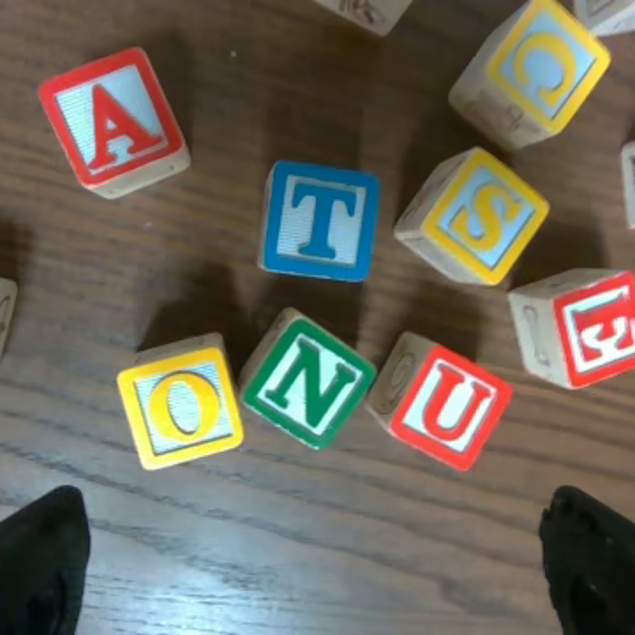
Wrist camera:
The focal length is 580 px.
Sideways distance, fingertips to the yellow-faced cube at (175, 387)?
left: 1.4in
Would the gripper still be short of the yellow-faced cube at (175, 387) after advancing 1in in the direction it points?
yes
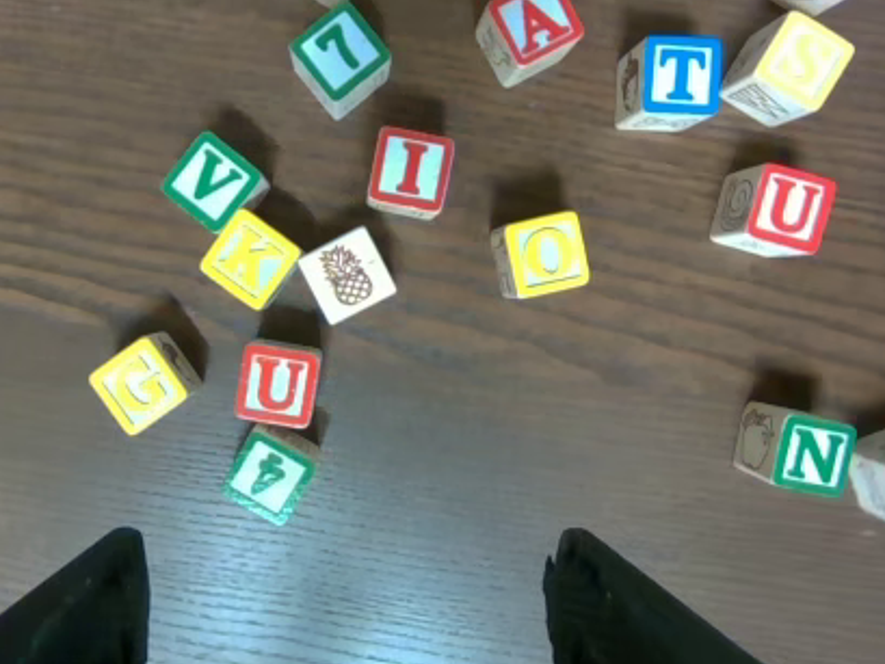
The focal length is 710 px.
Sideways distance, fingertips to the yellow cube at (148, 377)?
left: 3.0in
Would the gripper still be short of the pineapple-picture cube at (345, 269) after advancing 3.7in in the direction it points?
yes
